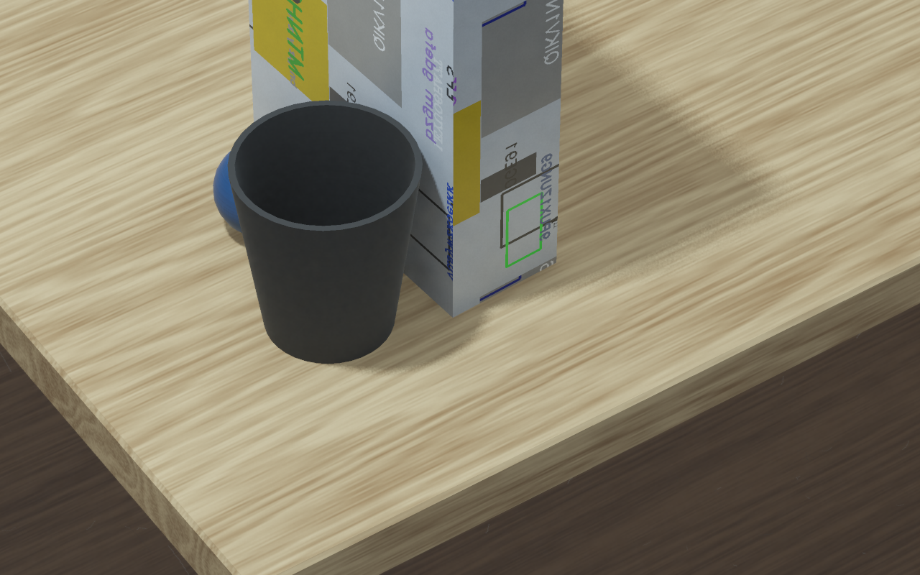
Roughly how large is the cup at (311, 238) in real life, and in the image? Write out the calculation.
Actual size ~ 11.1 cm
Opposite edges: (291, 355), (336, 100)
Size in pixels = sqrt((336 - 291)**2 + (355 - 100)**2) = 259 px
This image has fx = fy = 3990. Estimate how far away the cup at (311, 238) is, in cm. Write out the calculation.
Depth = focal length * actual size / size in pixels = 3990 * 11.1 / 259 = 171.0 cm
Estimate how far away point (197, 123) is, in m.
1.817
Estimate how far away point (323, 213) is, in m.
1.724
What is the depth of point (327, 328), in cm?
168.6
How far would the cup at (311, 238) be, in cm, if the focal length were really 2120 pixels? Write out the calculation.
Depth = focal length * actual size / size in pixels = 2120 * 11.1 / 259 = 90.9 cm
